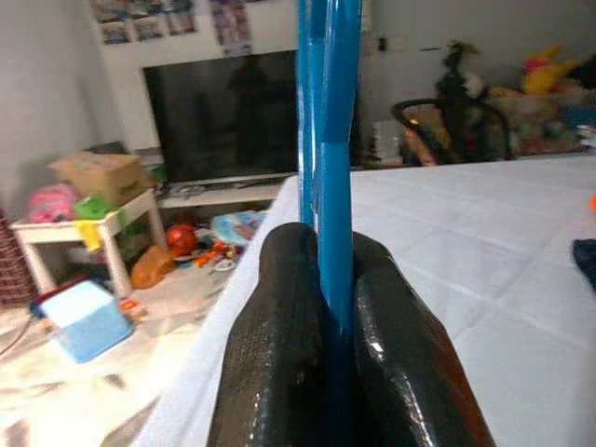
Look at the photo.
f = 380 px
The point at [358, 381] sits 0.063m from the camera.
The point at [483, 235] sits 0.438m from the camera.
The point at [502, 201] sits 0.533m from the camera.
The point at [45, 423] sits 1.161m from the camera.
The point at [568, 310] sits 0.298m from the camera.
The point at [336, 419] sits 0.065m from the camera.
